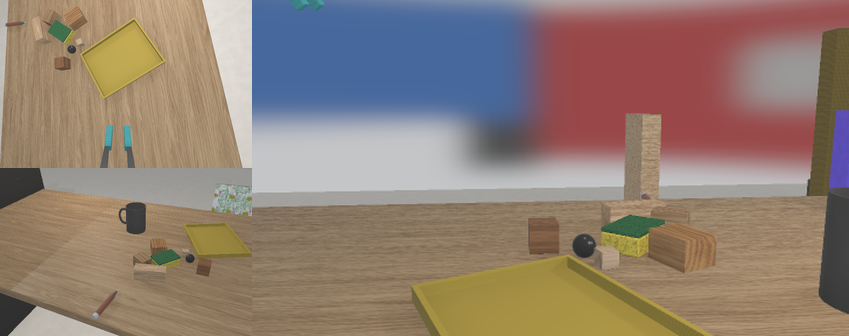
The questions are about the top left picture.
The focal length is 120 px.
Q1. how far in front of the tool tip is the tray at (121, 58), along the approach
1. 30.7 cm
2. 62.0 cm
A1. 1

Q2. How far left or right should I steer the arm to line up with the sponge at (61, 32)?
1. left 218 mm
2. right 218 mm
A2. 1

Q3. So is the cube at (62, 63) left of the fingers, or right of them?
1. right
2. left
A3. 2

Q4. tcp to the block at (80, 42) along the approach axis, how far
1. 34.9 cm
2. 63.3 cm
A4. 1

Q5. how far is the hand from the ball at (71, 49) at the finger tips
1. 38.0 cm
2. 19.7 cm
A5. 1

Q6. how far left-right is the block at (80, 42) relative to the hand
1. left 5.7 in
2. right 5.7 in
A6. 1

